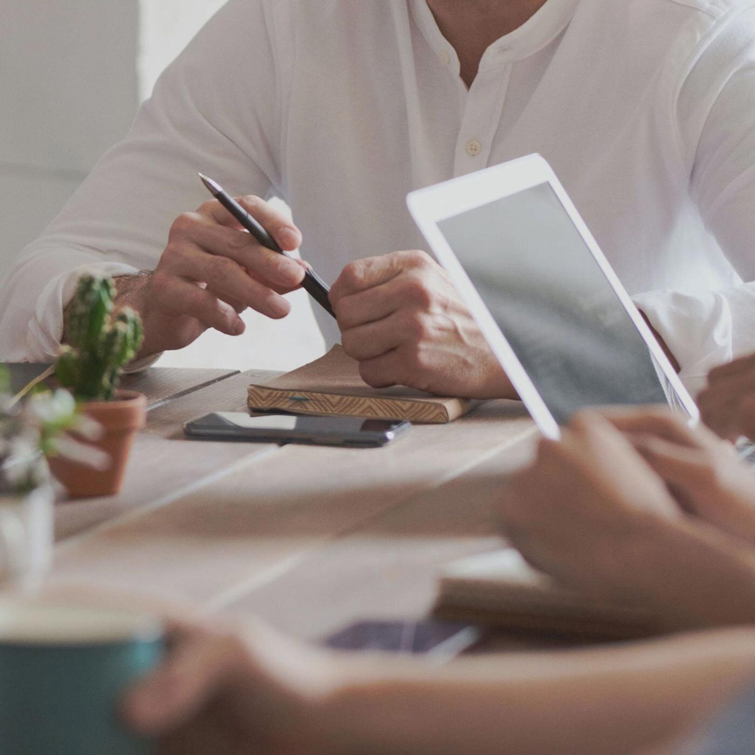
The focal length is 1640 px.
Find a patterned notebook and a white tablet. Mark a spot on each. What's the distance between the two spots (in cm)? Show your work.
Patterned notebook: at (350, 395), depth ≈ 103.5 cm
White tablet: at (545, 293), depth ≈ 97.7 cm
Gap across the image ≈ 13.2 cm
Depth gap = 103.5 - 97.7 = 5.8 cm
Total distance = sqrt(gap across the image^2 + depth gap^2) = sqrt(13.2^2 + 5.8^2) = 14.4 cm
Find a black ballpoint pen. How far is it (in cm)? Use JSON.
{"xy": [269, 242], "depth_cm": 109.1}
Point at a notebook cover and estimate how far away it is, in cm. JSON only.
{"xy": [532, 600], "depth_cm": 71.3}
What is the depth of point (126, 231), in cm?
133.0
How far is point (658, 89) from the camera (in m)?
1.293
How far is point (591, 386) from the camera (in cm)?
96.3
